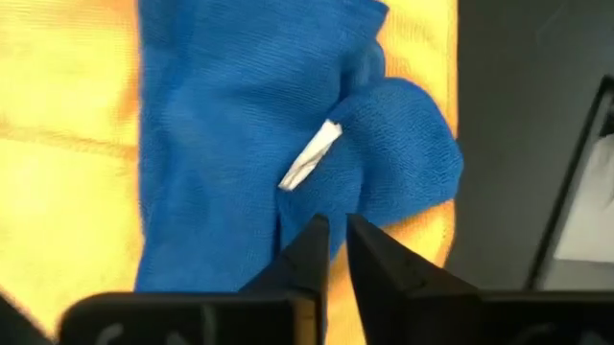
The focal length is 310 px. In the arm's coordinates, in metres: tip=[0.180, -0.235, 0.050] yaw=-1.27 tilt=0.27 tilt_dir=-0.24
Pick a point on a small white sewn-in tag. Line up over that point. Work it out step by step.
Small white sewn-in tag: pixel (314, 151)
Spot straight below the gripper: (319, 207)
Gap right in the picture ≈ -0.002 m
Gap up in the picture ≈ 0.027 m
Picture right, in the arm's axes = (cos(yaw), sin(yaw)) = (cos(-1.27), sin(-1.27)) = (0.296, -0.955)
Picture up, in the arm's axes = (-sin(yaw), cos(yaw)) = (0.955, 0.296)
Move = gap right · picture right + gap up · picture up = -0.002 · (0.296, -0.955) + 0.027 · (0.955, 0.296) = (0.025, 0.010) m
New position = tip + move = (0.180, -0.235) + (0.025, 0.010) = (0.205, -0.225) m
Distance to move = √(0.025² + 0.010²) = 0.027 m
Lined up before the move (within 0.02 m)? 0.027 ≥ 0.02, so no
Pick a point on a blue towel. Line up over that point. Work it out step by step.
Blue towel: pixel (263, 67)
Spot straight below the gripper: (319, 207)
Gap right in the picture ≈ -0.025 m
Gap up in the picture ≈ 0.062 m
Picture right, in the arm's axes = (cos(yaw), sin(yaw)) = (cos(-1.27), sin(-1.27)) = (0.296, -0.955)
Picture up, in the arm's axes = (-sin(yaw), cos(yaw)) = (0.955, 0.296)
Move = gap right · picture right + gap up · picture up = -0.025 · (0.296, -0.955) + 0.062 · (0.955, 0.296) = (0.052, 0.042) m
New position = tip + move = (0.180, -0.235) + (0.052, 0.042) = (0.232, -0.193) m
Distance to move = √(0.052² + 0.042²) = 0.067 m
Lined up before the move (within 0.02 m)? 0.067 ≥ 0.02, so no
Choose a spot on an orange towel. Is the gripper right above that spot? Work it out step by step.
Orange towel: pixel (71, 240)
Spot straight below the gripper: (319, 207)
Gap right in the picture ≈ -0.118 m
Gap up in the picture ≈ -0.015 m
Picture right, in the arm's axes = (cos(yaw), sin(yaw)) = (cos(-1.27), sin(-1.27)) = (0.296, -0.955)
Picture up, in the arm's axes = (-sin(yaw), cos(yaw)) = (0.955, 0.296)
Move = gap right · picture right + gap up · picture up = -0.118 · (0.296, -0.955) + (-0.015) · (0.955, 0.296) = (-0.049, 0.108) m
New position = tip + move = (0.180, -0.235) + (-0.049, 0.108) = (0.131, -0.127) m
Distance to move = √((-0.049)² + 0.108²) = 0.119 m
Lined up (within 0.02 m)? 0.119 ≥ 0.02, so no
